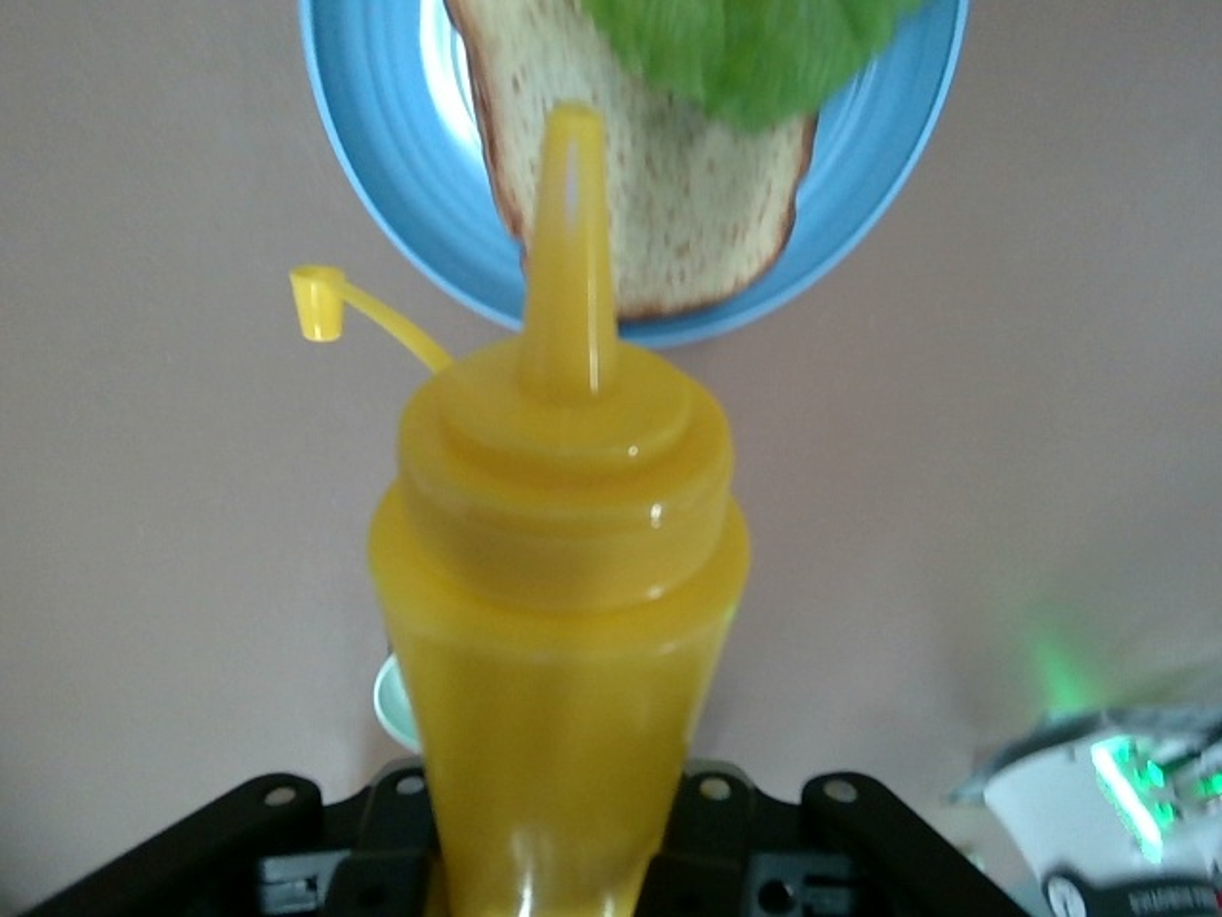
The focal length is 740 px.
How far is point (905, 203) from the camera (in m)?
0.287
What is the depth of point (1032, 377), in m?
0.355
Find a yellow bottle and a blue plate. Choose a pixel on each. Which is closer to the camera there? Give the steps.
Yellow bottle: pixel (558, 535), depth: about 8.5 cm
Blue plate: pixel (388, 65), depth: about 23.4 cm
Depths: 8.5 < 23.4
Closer: yellow bottle
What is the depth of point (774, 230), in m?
0.265
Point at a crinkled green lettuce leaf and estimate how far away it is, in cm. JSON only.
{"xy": [757, 62], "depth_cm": 22.5}
